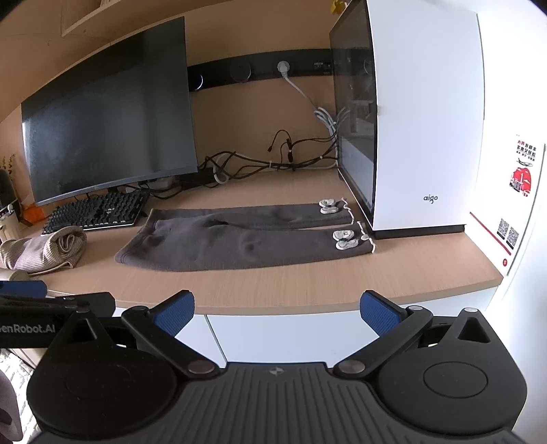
What's the camera's distance to pixel column 346, row 164? Reply in plain English.
The camera is 61.1 centimeters from pixel column 346, row 164.
Give the depth of pixel column 445, row 285 relative to the camera. Reply in plain English.
30.4 centimeters or so.
Who is nearer to the camera, pixel column 80, row 123 or pixel column 458, row 285? Reply in plain English.
The nearer one is pixel column 458, row 285.
Camera-to-pixel column 241, row 177 range? Reply in plain English.
About 72.7 centimeters.
